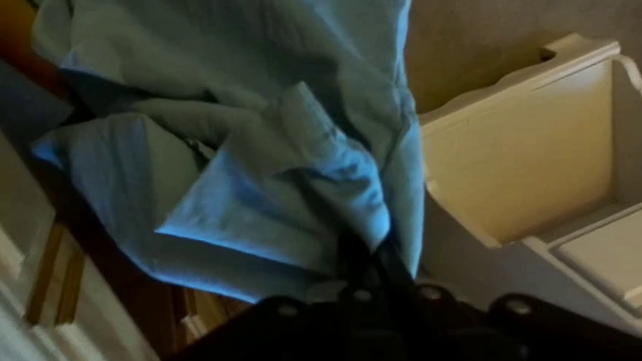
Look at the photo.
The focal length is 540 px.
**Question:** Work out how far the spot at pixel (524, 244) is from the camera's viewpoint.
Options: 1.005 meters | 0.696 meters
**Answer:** 0.696 meters

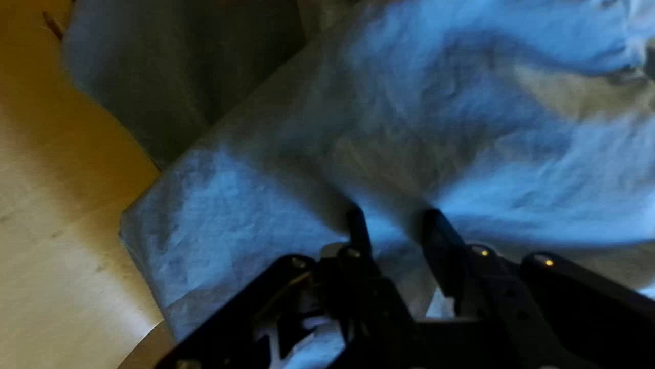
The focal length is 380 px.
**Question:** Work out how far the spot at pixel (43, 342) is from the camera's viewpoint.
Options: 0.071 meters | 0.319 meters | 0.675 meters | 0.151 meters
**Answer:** 0.319 meters

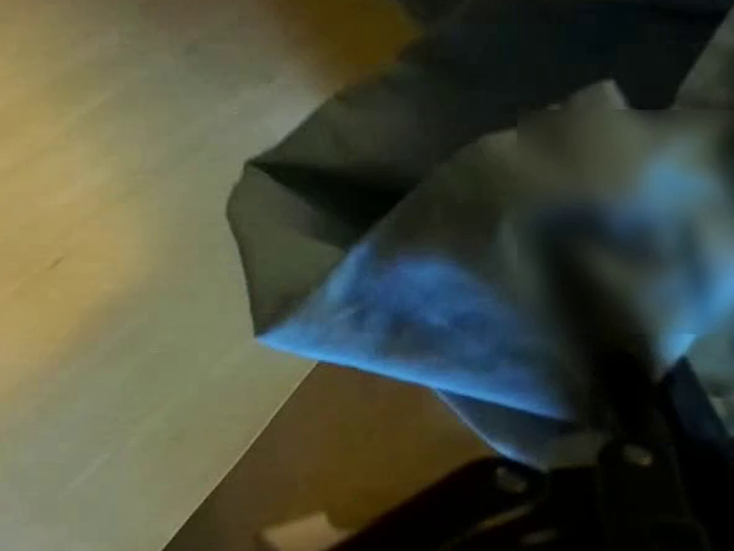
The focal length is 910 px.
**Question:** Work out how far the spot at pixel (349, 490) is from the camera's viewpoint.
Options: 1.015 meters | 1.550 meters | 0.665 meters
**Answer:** 1.015 meters

